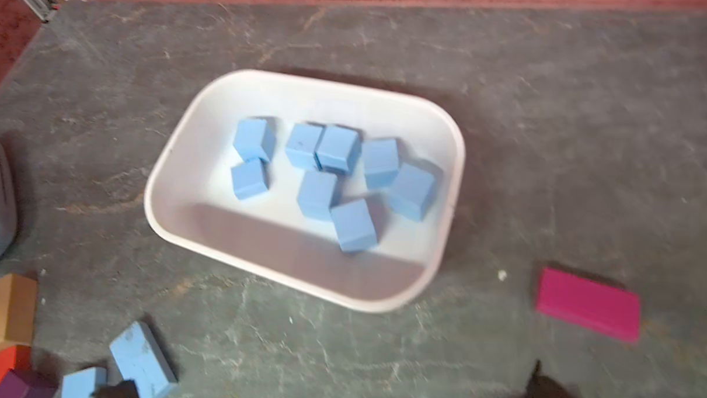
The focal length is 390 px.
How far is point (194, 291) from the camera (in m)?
0.350
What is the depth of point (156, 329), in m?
0.340
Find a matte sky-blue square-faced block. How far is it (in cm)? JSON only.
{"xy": [254, 141], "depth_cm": 37.2}
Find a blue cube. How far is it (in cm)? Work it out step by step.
Pixel: (414, 183)
Edges: (392, 182), (431, 202)
Size in the image = √((431 − 392)² + (202 − 182)²) = 44 px
Real size ≈ 3.4 cm
Depth = focal length × real size ÷ size in the image = 390 × 3.4 ÷ 44 = 30.1 cm
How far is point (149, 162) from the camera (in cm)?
43.0
